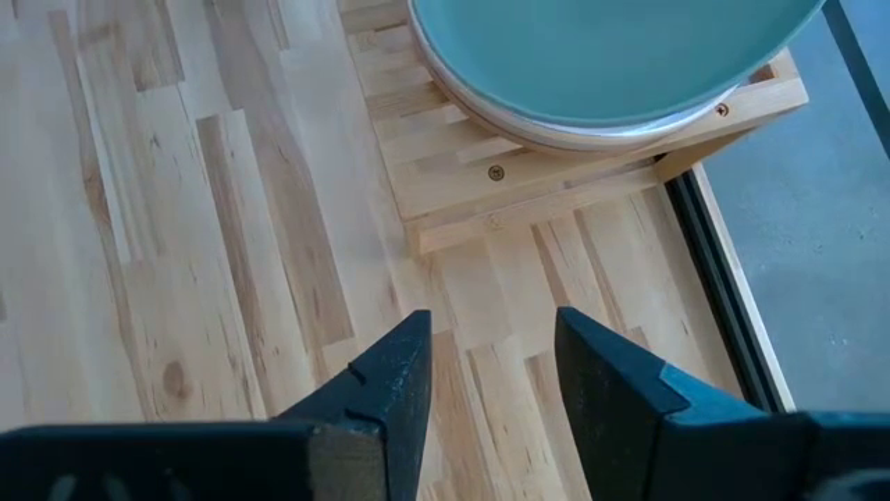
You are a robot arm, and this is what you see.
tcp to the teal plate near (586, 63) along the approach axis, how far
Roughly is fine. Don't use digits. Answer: sixteen centimetres
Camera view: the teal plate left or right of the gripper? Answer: right
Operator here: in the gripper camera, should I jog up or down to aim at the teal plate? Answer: up
